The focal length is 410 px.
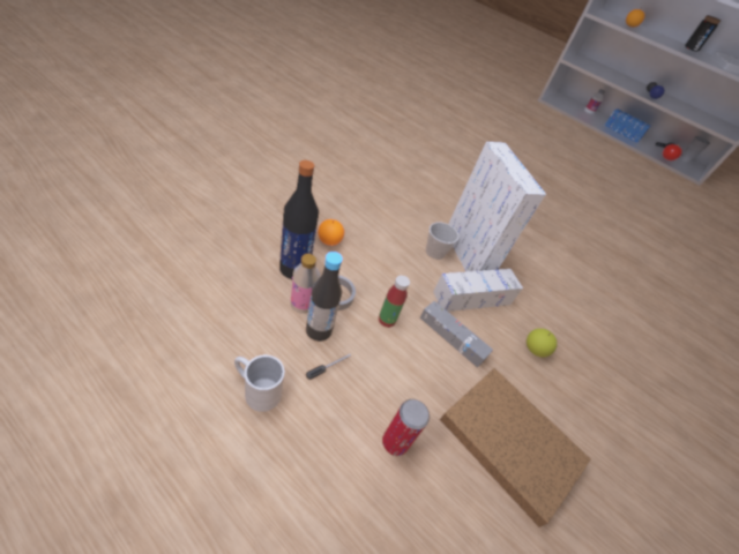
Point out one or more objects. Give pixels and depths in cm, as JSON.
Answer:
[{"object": "mug", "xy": [261, 377], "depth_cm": 80.6}, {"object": "box", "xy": [477, 290], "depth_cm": 100.7}, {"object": "can", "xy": [405, 427], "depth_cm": 67.9}, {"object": "bottle", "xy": [325, 300], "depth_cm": 79.7}]

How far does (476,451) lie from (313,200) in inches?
23.32

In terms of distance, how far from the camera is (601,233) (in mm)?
1425

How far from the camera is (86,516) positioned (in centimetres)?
61.3

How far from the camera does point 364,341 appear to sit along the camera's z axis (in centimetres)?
92.4

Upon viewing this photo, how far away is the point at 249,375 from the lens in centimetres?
76.6

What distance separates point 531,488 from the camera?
2.452ft

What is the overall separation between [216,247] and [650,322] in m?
1.198

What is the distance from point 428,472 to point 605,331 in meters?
0.661

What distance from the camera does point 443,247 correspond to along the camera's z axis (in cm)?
111.1

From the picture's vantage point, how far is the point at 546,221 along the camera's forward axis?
4.616 feet

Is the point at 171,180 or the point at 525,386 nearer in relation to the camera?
the point at 525,386

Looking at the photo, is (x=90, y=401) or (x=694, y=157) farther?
(x=694, y=157)

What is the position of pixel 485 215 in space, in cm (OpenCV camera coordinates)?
(29.4, -15.6, 104.8)

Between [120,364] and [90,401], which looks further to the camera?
[120,364]

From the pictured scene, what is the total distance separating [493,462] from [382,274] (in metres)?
0.507

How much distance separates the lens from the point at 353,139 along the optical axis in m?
1.500

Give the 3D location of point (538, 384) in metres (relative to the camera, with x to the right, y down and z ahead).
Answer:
(0.386, 0.246, 0.945)
